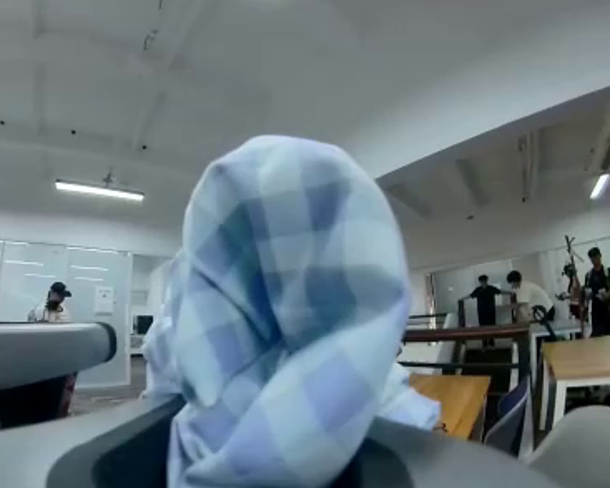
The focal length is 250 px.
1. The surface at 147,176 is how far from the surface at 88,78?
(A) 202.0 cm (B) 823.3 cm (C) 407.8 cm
A
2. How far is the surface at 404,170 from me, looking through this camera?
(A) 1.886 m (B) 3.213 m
A
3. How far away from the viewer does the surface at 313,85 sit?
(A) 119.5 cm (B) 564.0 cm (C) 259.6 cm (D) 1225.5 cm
C
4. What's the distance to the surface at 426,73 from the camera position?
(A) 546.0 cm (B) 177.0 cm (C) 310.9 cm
B
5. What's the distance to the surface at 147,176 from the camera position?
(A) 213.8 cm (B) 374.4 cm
B
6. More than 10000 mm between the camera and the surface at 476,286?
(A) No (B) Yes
A
